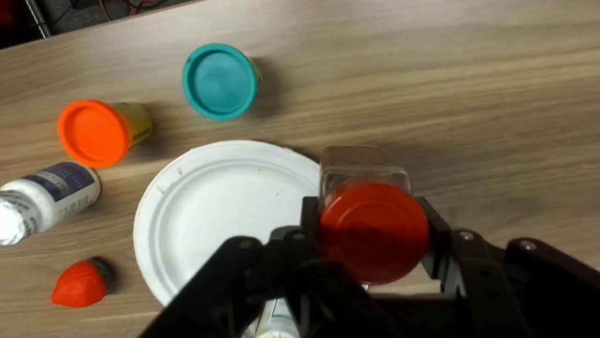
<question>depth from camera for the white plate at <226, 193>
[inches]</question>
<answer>12.3 in</answer>
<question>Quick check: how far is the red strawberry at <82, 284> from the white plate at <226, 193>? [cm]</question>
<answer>16.1 cm</answer>
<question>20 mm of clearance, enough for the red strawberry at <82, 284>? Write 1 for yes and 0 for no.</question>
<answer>0</answer>
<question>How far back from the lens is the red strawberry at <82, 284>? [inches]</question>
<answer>12.6 in</answer>
